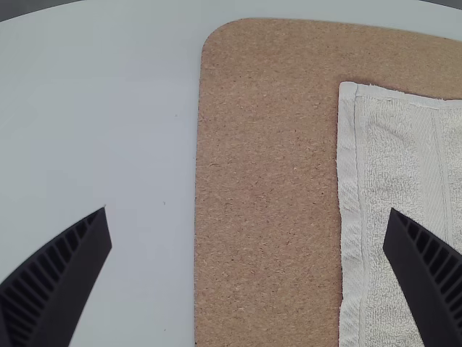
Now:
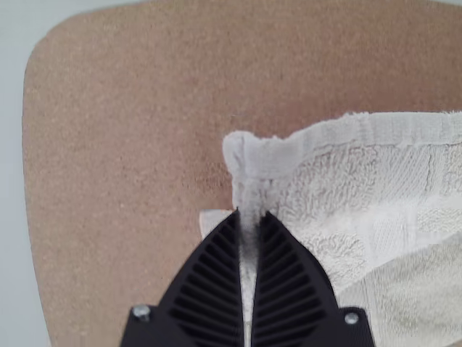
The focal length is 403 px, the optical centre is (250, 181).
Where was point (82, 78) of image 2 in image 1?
[259, 68]
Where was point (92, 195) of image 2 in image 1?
[268, 157]
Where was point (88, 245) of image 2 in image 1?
[259, 197]
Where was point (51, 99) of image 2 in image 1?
[230, 79]
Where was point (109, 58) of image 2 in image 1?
[282, 59]
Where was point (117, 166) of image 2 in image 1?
[291, 137]
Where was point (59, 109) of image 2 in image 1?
[238, 88]
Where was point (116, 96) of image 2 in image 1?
[290, 86]
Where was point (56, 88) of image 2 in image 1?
[234, 72]
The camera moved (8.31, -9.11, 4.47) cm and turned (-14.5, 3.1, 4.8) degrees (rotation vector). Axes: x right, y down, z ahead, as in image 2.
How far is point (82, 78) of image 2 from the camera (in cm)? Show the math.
Same point in image 1: (259, 68)
Lens distortion: too large to triangulate
Estimated depth: about 21.5 cm
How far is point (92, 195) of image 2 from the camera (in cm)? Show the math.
Same point in image 1: (268, 157)
Lens distortion: too large to triangulate
Estimated depth: about 21.2 cm
